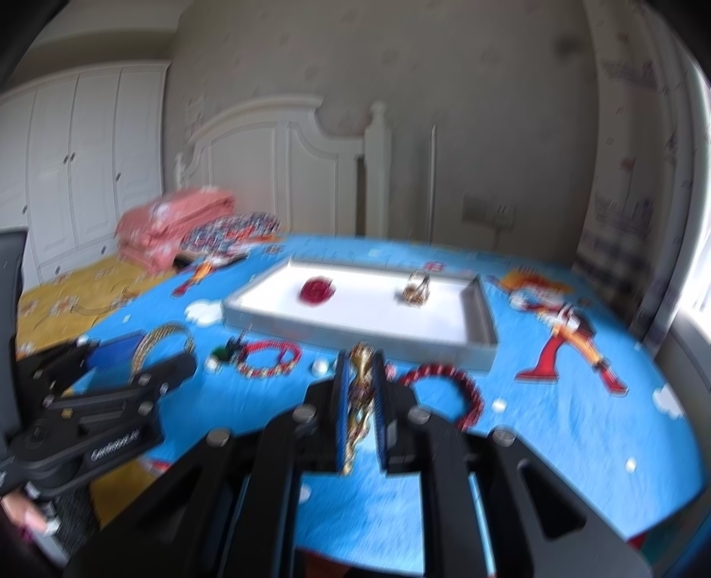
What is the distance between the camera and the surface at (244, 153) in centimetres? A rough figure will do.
113cm
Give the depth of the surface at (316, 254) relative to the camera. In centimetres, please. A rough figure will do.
54cm
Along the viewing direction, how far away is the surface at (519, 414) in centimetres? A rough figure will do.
18cm
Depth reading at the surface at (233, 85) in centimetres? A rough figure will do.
108cm
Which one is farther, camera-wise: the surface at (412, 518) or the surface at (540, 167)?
The surface at (540, 167)
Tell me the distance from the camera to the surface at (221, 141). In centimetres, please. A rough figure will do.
118cm
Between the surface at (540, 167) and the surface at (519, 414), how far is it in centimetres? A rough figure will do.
81cm
